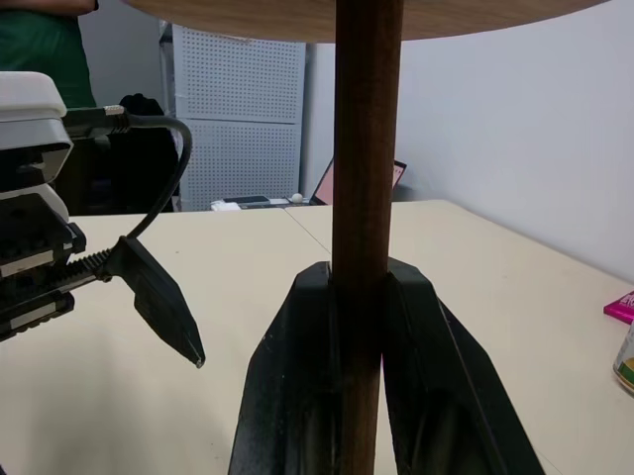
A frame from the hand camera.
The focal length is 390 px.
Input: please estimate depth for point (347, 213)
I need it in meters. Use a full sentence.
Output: The camera is separated from point (347, 213) by 0.079 meters.
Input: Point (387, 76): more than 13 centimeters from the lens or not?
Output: No
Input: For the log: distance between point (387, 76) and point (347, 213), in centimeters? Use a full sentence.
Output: The Euclidean distance from point (387, 76) to point (347, 213) measures 2.7 centimeters.
